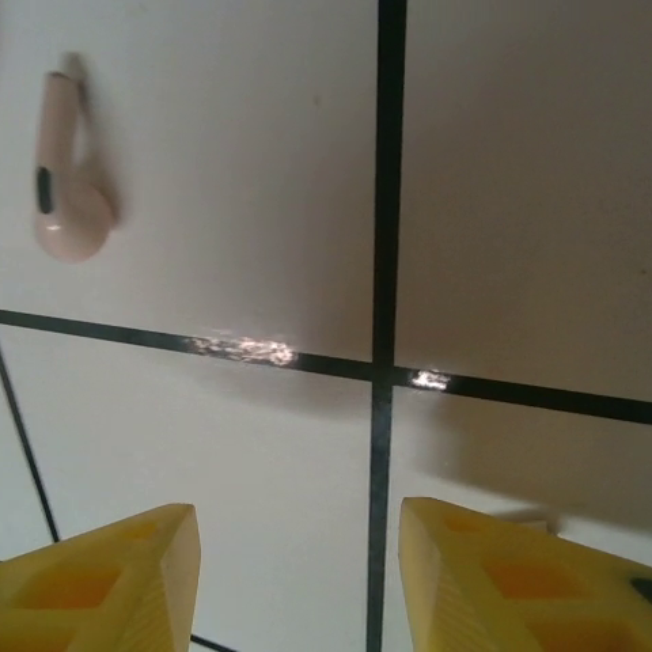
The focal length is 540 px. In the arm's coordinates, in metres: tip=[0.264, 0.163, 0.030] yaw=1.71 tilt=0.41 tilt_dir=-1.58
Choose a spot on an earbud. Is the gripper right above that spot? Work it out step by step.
Earbud: at (75, 216)
Going straight down, the gripper lands at: (333, 465)
Offset right in the image ~ -0.046 m
Offset up in the image ~ 0.050 m
Image right, in the arm's axes = (cos(yaw), sin(yaw)) = (cos(1.71), sin(1.71)) = (-0.139, 0.990)
Image up, in the arm's axes = (-sin(yaw), cos(yaw)) = (-0.990, -0.139)
Move = offset right * image right + offset up * image up = -0.046 * (-0.139, 0.990) + 0.050 * (-0.990, -0.139) = (-0.043, -0.052) m
Target = tip + move = (0.264, 0.163) + (-0.043, -0.052) = (0.221, 0.111) m
Length of the move = sqrt((-0.043)**2 + (-0.052)**2) = 0.067 m
Lined up (within 0.02 m)? 0.067 >= 0.02, so no
